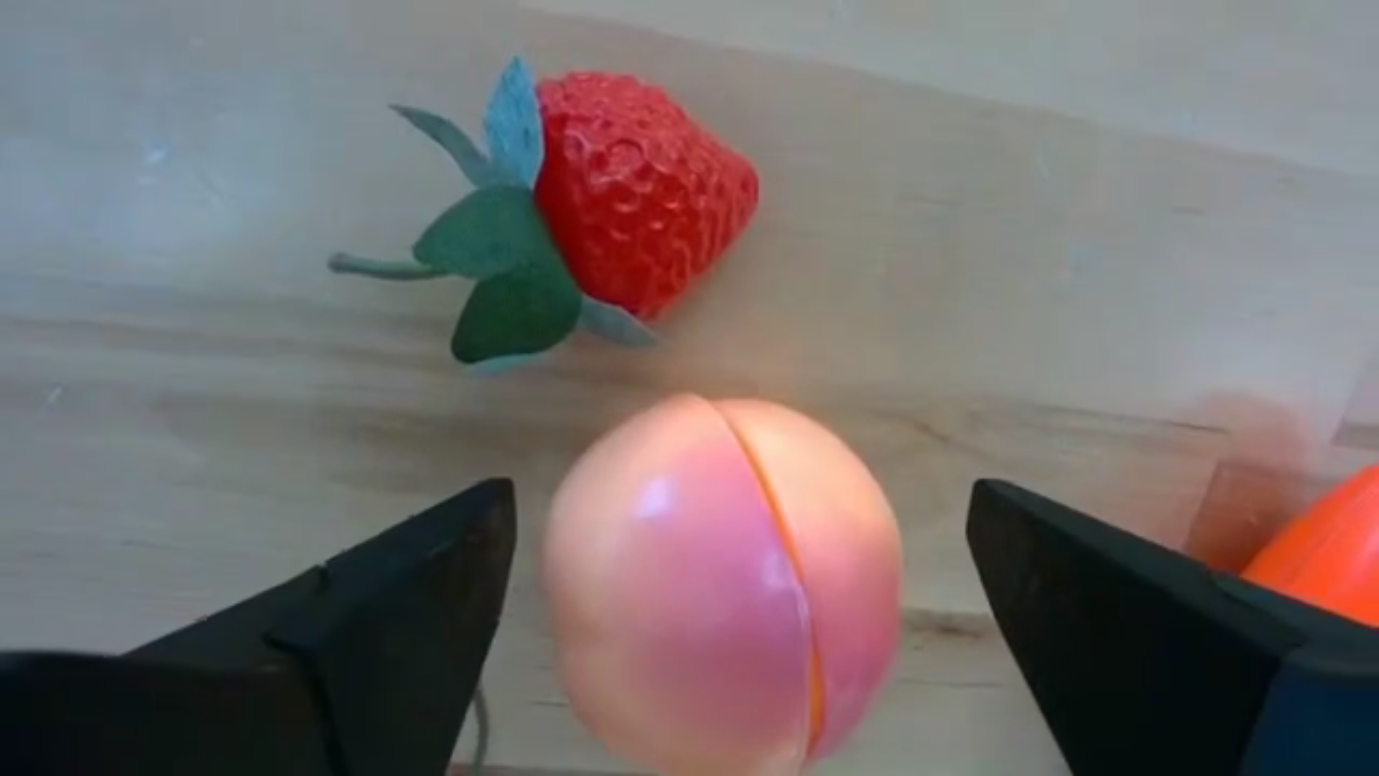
Input: please estimate depth for the red strawberry at <643, 186>
Output: 7.7 centimeters
Input: I'd like to know the width of the red strawberry at <643, 186>.
Output: 2.6 centimeters
Input: Find the distance between the peach-coloured round fruit at <720, 552> and the red strawberry at <643, 186>.
Output: 4.4 centimeters
Input: Estimate the distance between the camera and the peach-coloured round fruit.
Output: 8.6 centimeters
